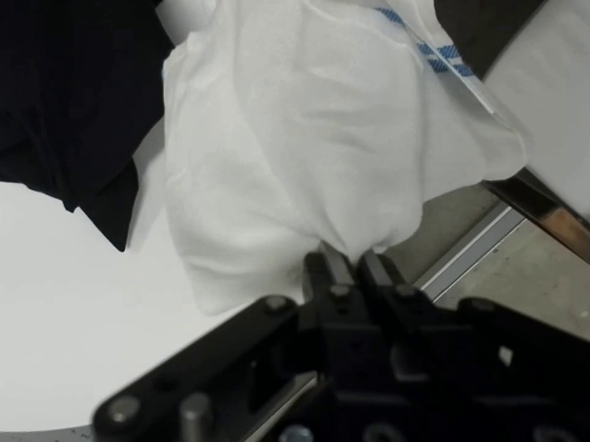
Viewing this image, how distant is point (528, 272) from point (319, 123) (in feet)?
4.149

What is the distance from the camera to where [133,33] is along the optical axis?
0.382 meters

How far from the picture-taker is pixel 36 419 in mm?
636

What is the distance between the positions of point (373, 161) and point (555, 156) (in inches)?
30.36

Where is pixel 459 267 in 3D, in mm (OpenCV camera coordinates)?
(437, 126, 1241)

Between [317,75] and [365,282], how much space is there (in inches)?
3.25

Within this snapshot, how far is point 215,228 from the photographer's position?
0.605 feet

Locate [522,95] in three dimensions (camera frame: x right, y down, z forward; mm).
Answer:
(367, -204, 763)

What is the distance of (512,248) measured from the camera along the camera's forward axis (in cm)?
122.8

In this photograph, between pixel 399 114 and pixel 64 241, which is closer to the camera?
pixel 399 114

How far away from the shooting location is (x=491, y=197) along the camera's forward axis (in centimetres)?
119.6

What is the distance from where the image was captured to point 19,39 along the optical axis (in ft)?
1.192

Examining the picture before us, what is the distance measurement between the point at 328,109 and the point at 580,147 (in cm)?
80.0

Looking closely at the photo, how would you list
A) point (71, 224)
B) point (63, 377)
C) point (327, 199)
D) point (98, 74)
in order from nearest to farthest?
point (327, 199) < point (98, 74) < point (71, 224) < point (63, 377)

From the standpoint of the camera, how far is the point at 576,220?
2.341ft

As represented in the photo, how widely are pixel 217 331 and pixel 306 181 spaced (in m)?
0.080

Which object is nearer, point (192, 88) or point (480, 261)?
point (192, 88)

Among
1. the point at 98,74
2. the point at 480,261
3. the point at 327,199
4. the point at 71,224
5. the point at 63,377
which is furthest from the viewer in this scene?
the point at 480,261

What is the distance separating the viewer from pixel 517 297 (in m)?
1.298

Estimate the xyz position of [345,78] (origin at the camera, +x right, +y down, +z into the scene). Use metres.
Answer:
(0.019, -0.054, 0.174)

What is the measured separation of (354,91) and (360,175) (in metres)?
0.032

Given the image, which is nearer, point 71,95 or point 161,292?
point 71,95

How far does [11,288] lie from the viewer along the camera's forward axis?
54.5cm
